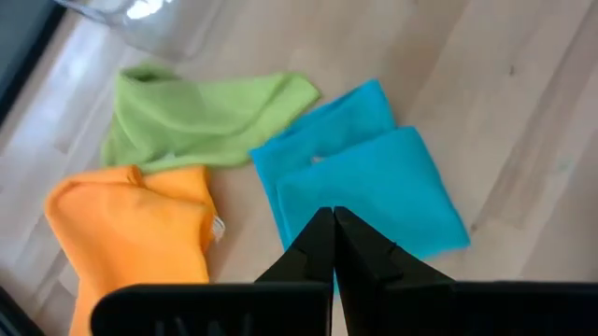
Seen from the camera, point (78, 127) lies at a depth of 413 mm.
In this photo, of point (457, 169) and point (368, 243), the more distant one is point (457, 169).
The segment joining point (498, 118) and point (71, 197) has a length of 427 mm.
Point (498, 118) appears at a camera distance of 270 mm.
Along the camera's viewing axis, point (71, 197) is 312 mm out.
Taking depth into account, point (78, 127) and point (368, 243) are 476 mm apart.
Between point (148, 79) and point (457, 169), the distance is 330 mm.
